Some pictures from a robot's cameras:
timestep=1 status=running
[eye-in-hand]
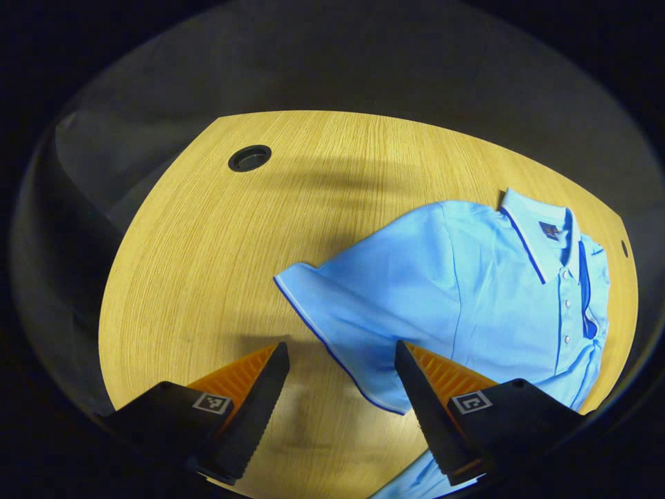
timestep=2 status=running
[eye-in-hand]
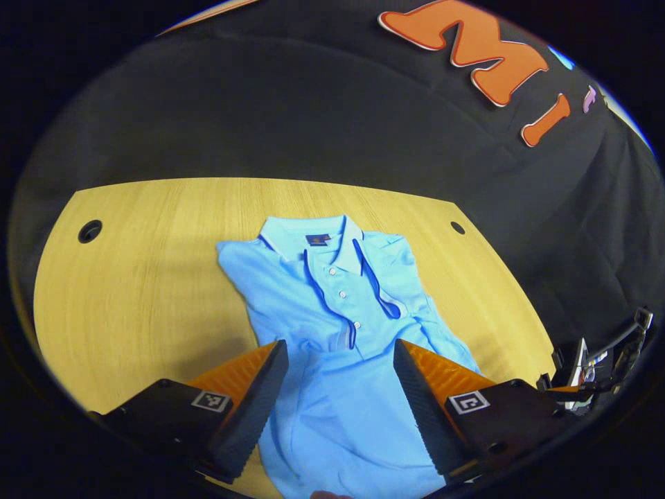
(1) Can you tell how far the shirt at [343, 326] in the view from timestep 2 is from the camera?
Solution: Close to 246 mm.
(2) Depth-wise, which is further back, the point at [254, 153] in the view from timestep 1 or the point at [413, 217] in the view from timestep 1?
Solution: The point at [254, 153] in the view from timestep 1 is further away.
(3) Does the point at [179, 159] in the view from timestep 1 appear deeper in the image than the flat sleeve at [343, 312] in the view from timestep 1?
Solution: yes
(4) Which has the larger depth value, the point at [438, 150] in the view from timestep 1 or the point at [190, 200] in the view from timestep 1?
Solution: The point at [438, 150] in the view from timestep 1 is farther.
